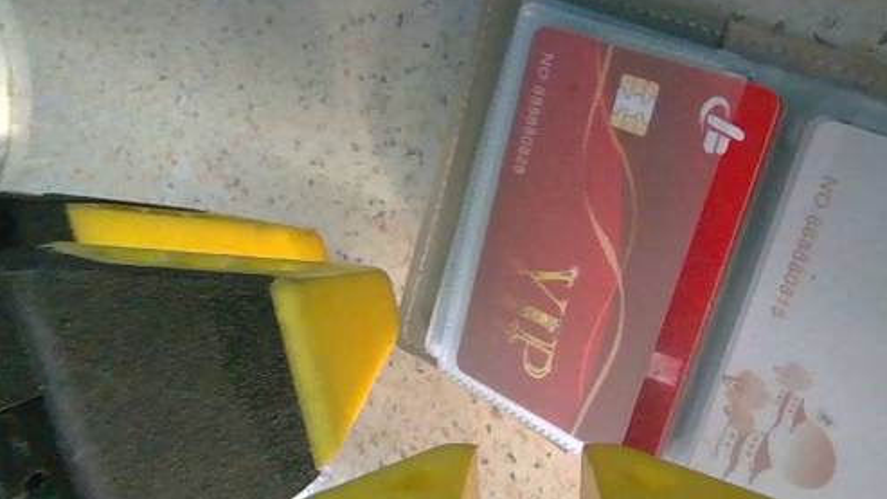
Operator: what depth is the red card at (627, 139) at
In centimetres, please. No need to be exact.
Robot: 14 cm.
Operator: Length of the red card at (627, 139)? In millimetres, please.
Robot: 85 mm.
